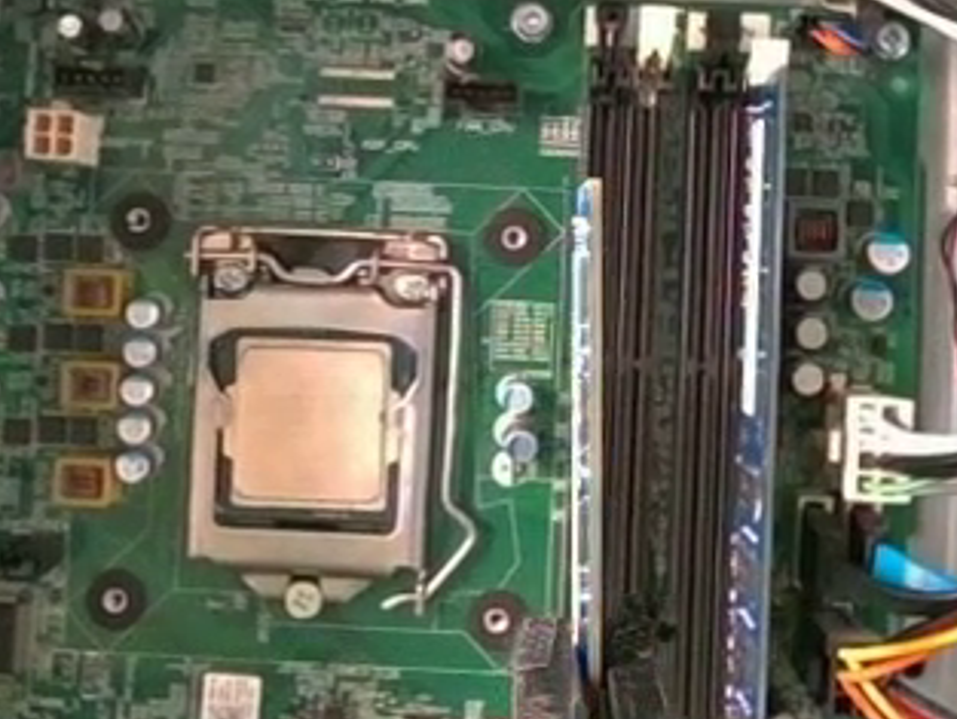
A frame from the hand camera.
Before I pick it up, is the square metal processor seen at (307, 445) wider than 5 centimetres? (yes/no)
No.

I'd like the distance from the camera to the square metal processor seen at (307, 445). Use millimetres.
Approximately 235 millimetres.

